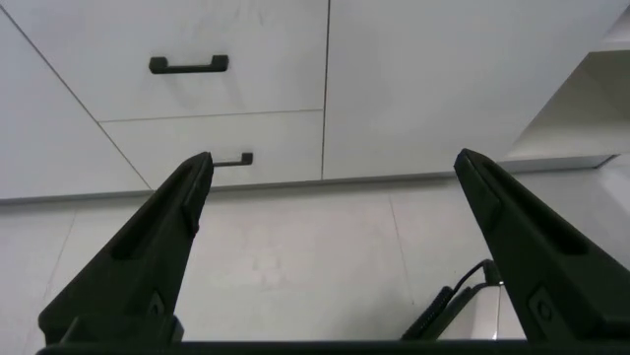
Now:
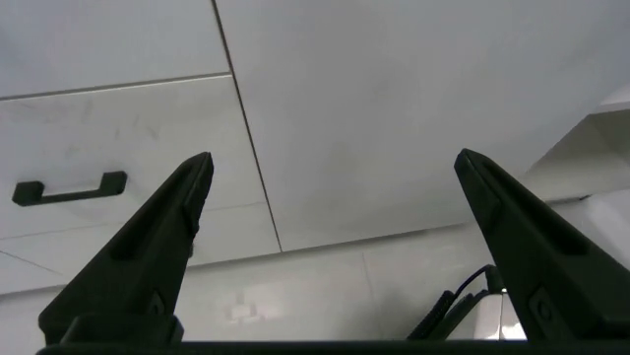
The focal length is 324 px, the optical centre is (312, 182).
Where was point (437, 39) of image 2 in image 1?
out of view
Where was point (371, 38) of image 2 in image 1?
out of view
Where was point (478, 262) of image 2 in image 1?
hidden
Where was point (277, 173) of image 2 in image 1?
[335, 79]
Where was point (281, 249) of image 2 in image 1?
[321, 177]
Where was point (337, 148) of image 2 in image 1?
[387, 57]
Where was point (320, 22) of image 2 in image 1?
out of view
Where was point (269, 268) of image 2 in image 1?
[304, 200]
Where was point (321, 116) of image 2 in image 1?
[380, 21]
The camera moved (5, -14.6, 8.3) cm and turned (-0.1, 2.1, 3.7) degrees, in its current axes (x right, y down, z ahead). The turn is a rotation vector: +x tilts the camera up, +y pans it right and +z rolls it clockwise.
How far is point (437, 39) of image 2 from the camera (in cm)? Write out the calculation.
In image 1: out of view, so can't triangulate
Depth ~ 28.2 cm
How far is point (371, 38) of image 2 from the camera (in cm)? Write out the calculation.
In image 1: out of view, so can't triangulate
Depth ~ 27.1 cm
